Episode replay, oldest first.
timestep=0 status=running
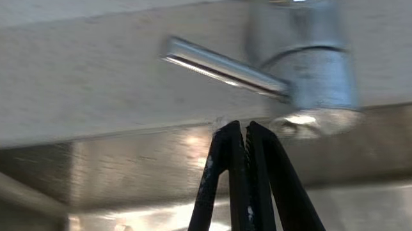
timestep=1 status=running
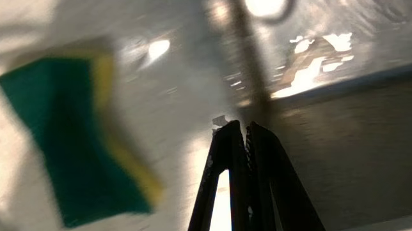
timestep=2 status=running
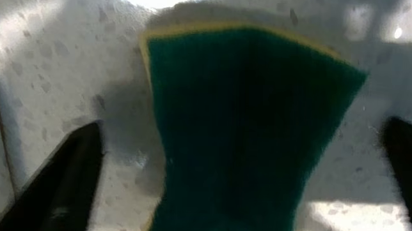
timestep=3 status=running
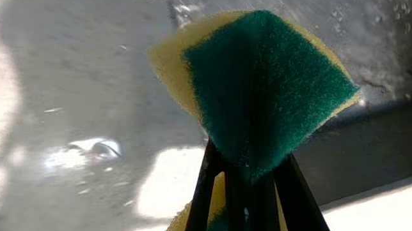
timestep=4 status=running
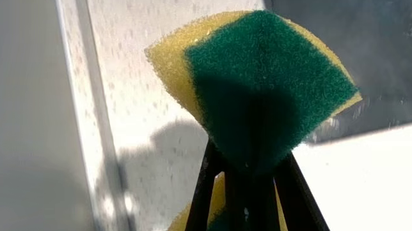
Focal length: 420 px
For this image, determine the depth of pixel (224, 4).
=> 0.390 meters.
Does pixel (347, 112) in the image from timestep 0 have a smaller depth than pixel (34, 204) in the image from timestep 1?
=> Yes.
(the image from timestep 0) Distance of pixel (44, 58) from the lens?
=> 0.267 meters.
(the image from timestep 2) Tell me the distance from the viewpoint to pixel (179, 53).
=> 0.123 meters.
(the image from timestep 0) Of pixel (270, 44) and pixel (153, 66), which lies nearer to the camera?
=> Pixel (270, 44).
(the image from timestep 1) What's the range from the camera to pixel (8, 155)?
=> 0.243 meters.
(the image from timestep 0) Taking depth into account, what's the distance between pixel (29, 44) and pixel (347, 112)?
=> 0.198 meters.
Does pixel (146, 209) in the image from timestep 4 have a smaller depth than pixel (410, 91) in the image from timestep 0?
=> No.
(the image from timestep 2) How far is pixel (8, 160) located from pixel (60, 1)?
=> 0.056 meters.
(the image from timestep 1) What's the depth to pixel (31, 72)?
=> 0.220 meters.
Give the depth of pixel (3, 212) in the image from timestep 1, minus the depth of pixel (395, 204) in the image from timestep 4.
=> -0.082 meters.
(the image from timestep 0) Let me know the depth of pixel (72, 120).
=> 0.258 meters.
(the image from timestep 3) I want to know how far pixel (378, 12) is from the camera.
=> 0.562 meters.
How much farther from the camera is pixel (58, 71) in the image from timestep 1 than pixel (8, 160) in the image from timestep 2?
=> 0.082 meters.
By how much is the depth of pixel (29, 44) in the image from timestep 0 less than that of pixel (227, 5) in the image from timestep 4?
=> 0.120 meters.
